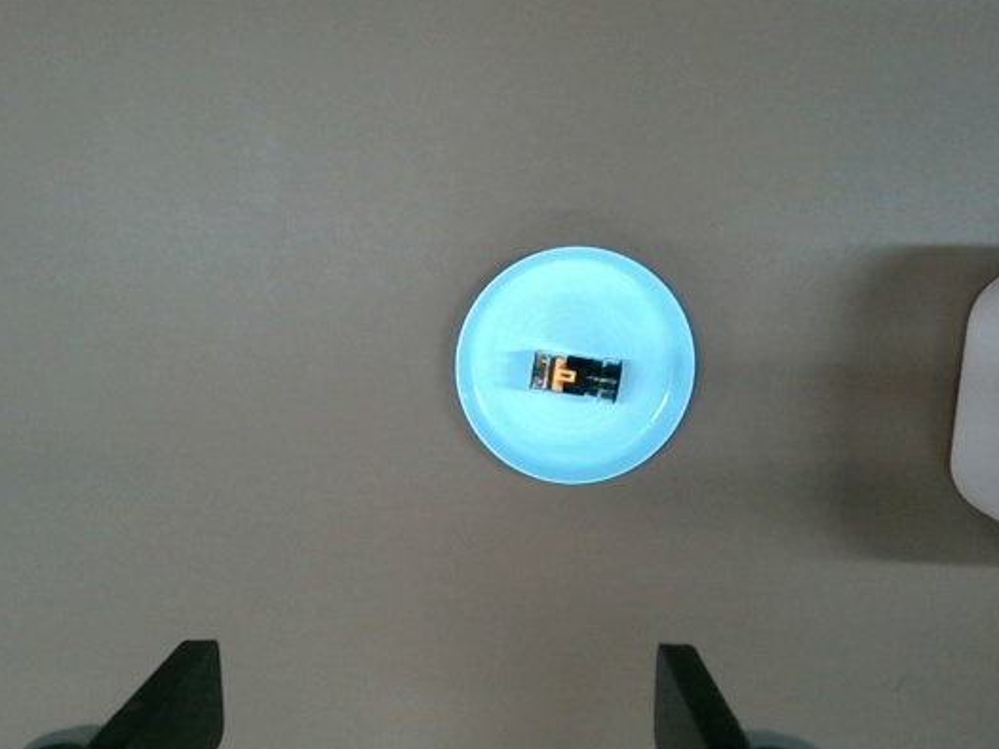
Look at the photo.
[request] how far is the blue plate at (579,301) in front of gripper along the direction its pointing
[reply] 16.8in
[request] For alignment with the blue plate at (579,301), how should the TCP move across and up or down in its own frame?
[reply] 3.3in to the right, then 4.2in up
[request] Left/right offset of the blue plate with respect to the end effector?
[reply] 3.3in to the right
